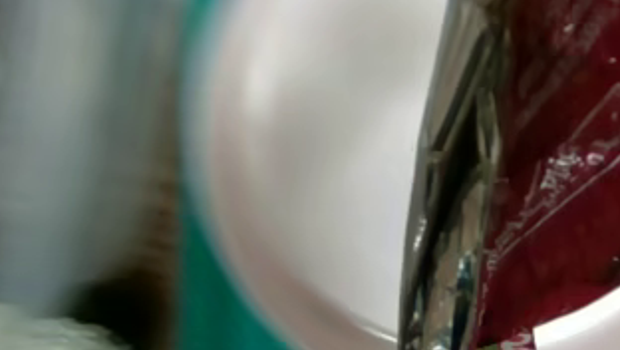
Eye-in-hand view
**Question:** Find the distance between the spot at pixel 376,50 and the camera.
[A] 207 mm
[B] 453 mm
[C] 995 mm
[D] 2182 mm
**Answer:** [A]

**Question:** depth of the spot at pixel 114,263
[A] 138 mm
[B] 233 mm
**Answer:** [B]

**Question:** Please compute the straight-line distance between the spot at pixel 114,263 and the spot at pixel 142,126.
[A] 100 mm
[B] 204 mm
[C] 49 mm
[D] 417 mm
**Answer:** [C]

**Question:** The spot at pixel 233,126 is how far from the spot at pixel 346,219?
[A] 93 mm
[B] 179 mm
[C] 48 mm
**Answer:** [C]

